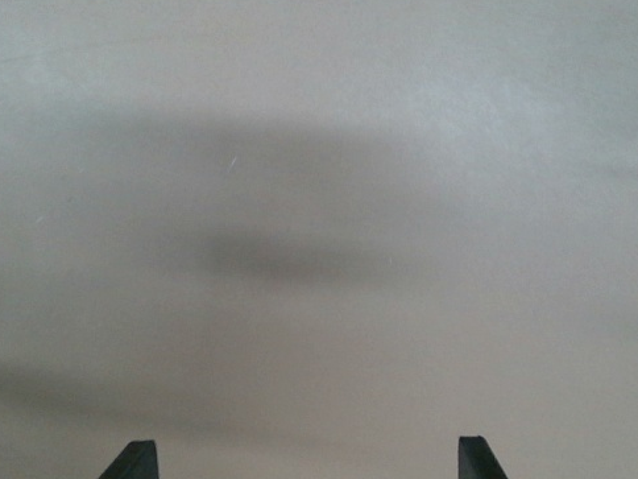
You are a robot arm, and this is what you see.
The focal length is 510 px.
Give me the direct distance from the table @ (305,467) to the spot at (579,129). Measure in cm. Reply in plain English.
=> My estimate is 38.7 cm.
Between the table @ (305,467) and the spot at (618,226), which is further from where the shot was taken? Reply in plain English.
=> The table @ (305,467) is farther.
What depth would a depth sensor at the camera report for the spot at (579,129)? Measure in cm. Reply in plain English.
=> The camera is 38.8 cm from the spot at (579,129).
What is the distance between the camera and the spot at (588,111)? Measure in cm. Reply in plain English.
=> Approximately 38.4 cm.
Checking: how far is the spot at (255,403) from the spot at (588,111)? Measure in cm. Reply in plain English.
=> Best guess: 37.9 cm.
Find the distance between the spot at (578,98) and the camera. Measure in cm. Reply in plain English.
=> Roughly 38.3 cm from the viewpoint.
